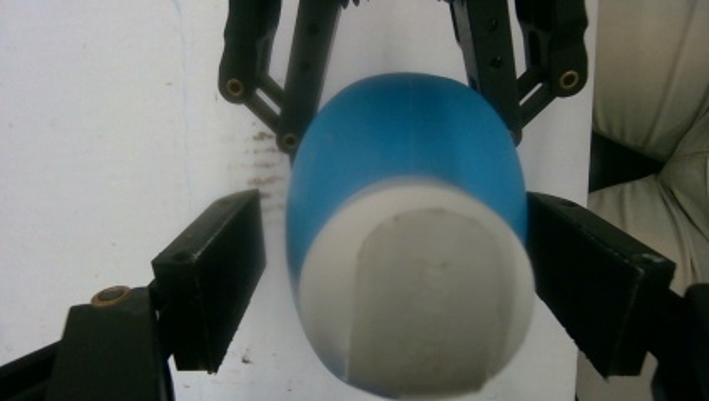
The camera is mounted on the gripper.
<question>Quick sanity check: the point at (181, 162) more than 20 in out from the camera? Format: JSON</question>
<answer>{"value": false}</answer>
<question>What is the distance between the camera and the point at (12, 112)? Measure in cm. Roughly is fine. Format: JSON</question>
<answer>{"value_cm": 29}</answer>
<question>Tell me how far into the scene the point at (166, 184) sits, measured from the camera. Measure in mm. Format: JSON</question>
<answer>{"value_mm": 287}</answer>
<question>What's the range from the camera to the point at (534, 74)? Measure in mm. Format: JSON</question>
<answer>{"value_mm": 90}</answer>
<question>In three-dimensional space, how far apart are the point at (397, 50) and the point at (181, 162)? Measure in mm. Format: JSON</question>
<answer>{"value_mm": 186}</answer>
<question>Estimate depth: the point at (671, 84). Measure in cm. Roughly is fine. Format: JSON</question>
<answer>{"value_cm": 36}</answer>
